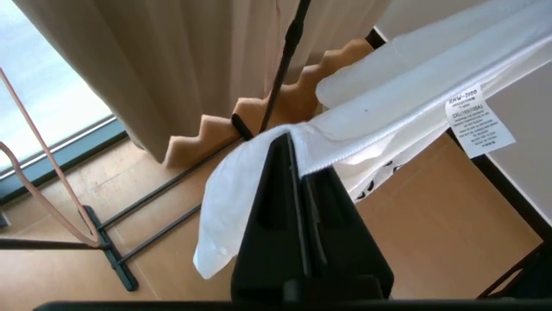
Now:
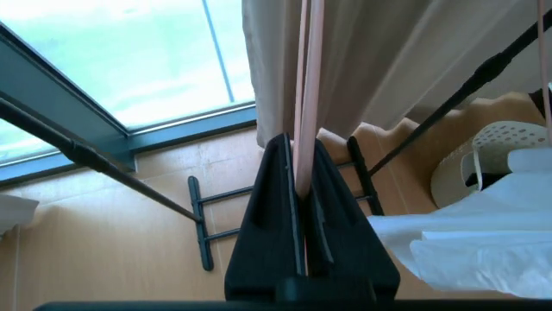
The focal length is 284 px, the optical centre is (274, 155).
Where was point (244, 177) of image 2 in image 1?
[141, 186]
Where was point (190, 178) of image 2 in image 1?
[80, 208]
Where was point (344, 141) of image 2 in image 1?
[228, 120]
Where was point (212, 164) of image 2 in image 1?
[102, 185]
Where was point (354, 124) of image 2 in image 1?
[230, 103]
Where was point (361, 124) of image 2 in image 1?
[239, 100]
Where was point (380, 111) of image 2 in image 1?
[249, 84]
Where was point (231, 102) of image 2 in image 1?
[99, 115]
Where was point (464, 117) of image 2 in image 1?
[322, 69]
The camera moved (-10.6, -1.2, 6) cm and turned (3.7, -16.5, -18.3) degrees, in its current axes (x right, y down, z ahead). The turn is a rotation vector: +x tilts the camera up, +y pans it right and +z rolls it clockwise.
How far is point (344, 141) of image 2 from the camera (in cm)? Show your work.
In image 1: (228, 120)
Lens distortion: small
With the camera's turn undone = (228, 120) rotated by (-3.7, 16.5, 18.3) degrees = (319, 139)
Shift in x = 319 - 344 = -25 px
Pixels from centre = 319 - 274 = 45 px
Depth = (focal length * move right - pixels from centre * move ahead) / shift = (284 * (-10.6) - 45 * 6) / (-25) = (-3010.4 - 270) / (-25) = -3280.4 / (-25) = 131.2 cm
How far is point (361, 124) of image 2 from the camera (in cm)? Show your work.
In image 1: (239, 100)
Lens distortion: small
With the camera's turn undone = (239, 100) rotated by (-3.7, 16.5, 18.3) degrees = (336, 123)
Shift in x = 336 - 361 = -25 px
Pixels from centre = 336 - 274 = 62 px
Depth = (focal length * move right - pixels from centre * move ahead) / shift = (284 * (-10.6) - 62 * 6) / (-25) = (-3010.4 - 372) / (-25) = -3382.4 / (-25) = 135.3 cm
